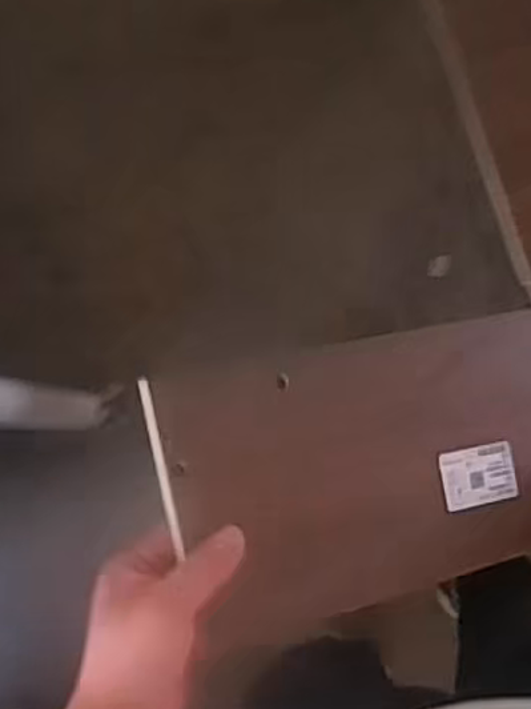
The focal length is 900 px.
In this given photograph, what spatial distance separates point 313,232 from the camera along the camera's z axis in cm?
145.1

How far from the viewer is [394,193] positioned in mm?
1440

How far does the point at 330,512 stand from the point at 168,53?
0.994m

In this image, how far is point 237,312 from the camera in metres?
1.456

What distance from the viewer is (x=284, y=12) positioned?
1390 mm

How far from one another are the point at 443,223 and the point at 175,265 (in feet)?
1.425

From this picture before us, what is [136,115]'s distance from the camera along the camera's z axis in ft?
4.693

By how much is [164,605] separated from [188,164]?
39.79 inches

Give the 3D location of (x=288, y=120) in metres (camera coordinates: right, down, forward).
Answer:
(0.038, -0.364, 1.426)

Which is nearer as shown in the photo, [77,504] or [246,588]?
[246,588]

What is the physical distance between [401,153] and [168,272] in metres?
0.413

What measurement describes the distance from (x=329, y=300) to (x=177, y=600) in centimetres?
96.5

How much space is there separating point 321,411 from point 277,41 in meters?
0.931

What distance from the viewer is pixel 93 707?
51.0 centimetres

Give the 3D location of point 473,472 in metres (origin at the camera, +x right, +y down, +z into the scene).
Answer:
(0.148, 0.084, 0.628)

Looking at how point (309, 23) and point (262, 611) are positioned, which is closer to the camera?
point (262, 611)

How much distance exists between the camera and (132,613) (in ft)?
1.745

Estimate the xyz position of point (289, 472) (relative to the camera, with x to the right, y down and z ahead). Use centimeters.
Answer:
(1.7, 8.1, 61.6)

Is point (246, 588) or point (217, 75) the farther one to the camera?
point (217, 75)

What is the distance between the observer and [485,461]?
0.631 metres

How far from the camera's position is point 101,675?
0.521 metres
